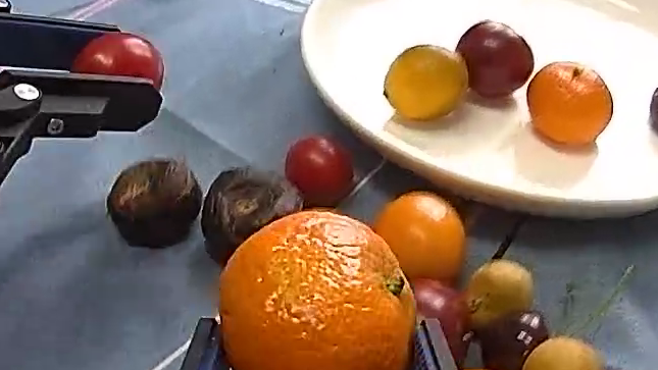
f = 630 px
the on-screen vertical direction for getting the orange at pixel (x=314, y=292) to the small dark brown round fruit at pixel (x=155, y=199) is up
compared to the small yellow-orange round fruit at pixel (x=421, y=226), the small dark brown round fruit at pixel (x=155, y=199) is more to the left in this shot.
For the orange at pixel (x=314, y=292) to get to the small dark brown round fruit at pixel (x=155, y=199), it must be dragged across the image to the left.
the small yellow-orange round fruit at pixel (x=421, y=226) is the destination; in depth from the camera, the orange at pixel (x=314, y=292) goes farther
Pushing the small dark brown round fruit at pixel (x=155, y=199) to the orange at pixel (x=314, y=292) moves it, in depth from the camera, closer
